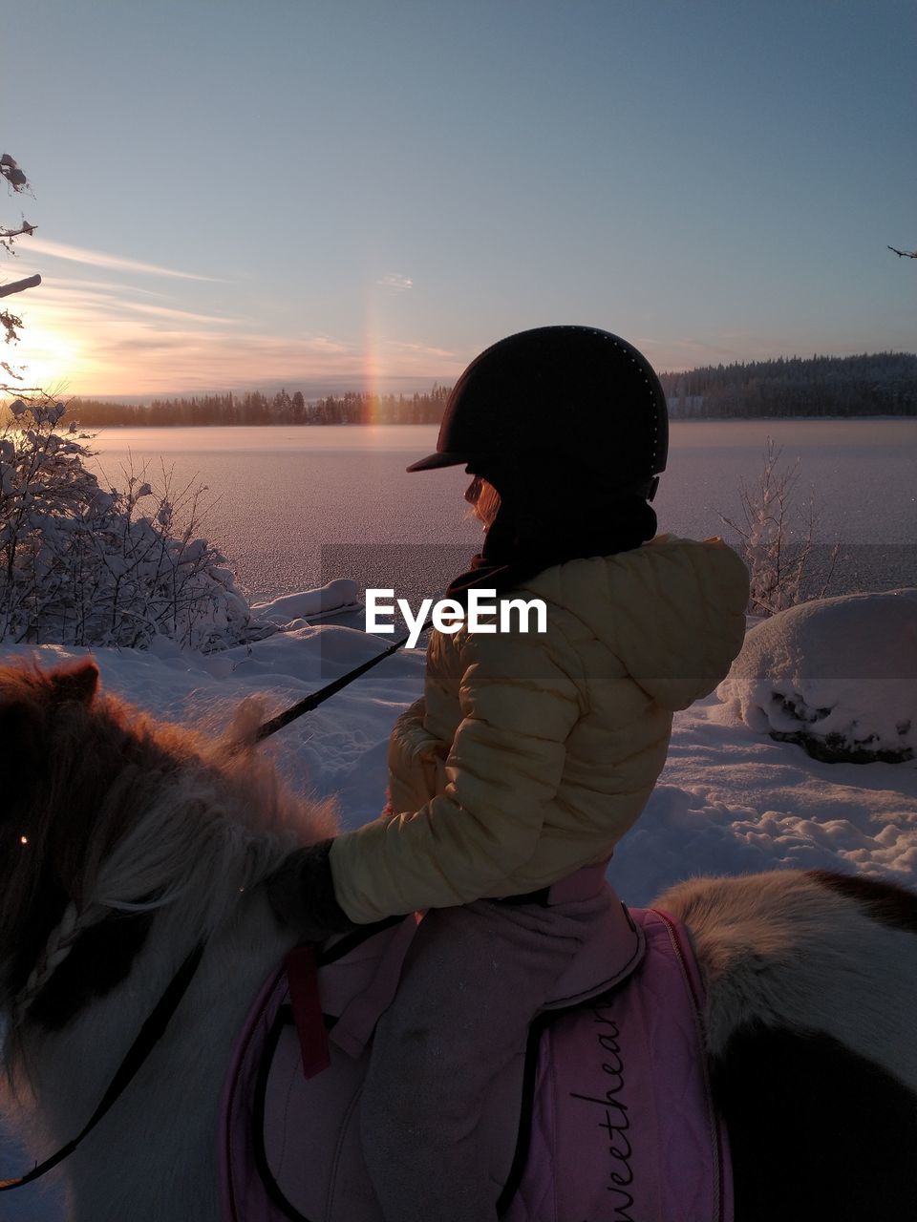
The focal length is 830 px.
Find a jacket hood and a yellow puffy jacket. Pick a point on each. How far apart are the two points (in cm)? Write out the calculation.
Jacket hood: pixel (658, 610), depth ≈ 89.2 cm
Yellow puffy jacket: pixel (546, 729), depth ≈ 86.0 cm
Difference across the image ≈ 17.5 cm
Depth difference = 89.2 - 86.0 = 3.2 cm
Distance = sqrt(difference across the image^2 + depth difference^2) = sqrt(17.5^2 + 3.2^2) = 17.8 cm
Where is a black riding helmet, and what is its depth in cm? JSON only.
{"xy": [559, 410], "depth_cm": 96.6}
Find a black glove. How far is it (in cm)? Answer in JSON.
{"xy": [309, 895], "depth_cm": 87.9}
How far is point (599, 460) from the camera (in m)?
0.953
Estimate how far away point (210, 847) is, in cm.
92.0
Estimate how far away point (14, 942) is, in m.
0.868
